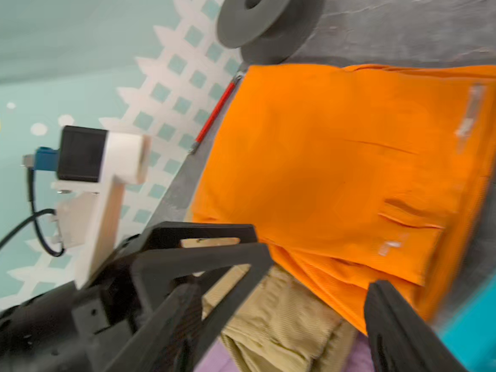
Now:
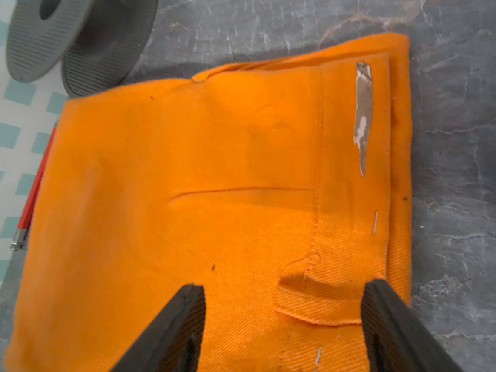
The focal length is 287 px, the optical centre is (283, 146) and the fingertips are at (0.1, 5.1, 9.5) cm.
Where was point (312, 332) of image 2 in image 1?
[401, 227]
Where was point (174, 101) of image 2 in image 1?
[329, 81]
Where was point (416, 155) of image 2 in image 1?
out of view
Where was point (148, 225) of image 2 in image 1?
[299, 153]
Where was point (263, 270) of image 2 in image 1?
[375, 192]
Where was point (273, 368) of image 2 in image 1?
[374, 236]
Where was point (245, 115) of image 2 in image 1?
[380, 100]
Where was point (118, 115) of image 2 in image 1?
[286, 82]
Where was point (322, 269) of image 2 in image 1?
[414, 200]
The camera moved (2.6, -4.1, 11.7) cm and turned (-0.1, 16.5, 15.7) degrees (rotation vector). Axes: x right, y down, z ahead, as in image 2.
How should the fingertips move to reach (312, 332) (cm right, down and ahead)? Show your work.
Match in image 1: (401, 227)
Lens distortion: small
Corrected for the turn = (401, 227) rotated by (0.1, -16.5, -15.7) degrees = (329, 199)
Shift in y = 199 − 332 = -133 px
Pixels from centre = 199 − 146 = 53 px
Depth = (focal length × move down − pixels from centre × move ahead) ÷ shift = (287 × (-4.1) − 53 × 11.7) ÷ (-133) = (-1176.7 − 620.1) ÷ (-133) = -1796.8 ÷ (-133) = 13.5 cm
Right of the camera ≈ 1.4 cm
Down from the camera ≈ 8.2 cm
Offset = (right, down, depth) − fingertips = (1.4, 8.2, 13.5) − (0.1, 5.1, 9.5) = (1.3, 3.1, 4.0) cm
If I closed now, would that point be between the fingertips? no
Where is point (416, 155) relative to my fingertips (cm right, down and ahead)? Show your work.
Match in image 1: out of view, so can't triangulate
Estimated depth ≈ 18.8 cm
Right of the camera = (x − centre x) × depth ÷ focal length = (416 − 283) × 18.8 ÷ 287 = 8.7 cm
Down from the camera = (y − centre y) × depth ÷ focal length = (155 − 146) × 18.8 ÷ 287 = 0.6 cm
Offset = (right, down, depth) − fingertips = (8.7, 0.6, 18.8) − (0.1, 5.1, 9.5) = (8.6, -4.5, 9.3) cm
If I closed now, would that point be between the fingertips? no
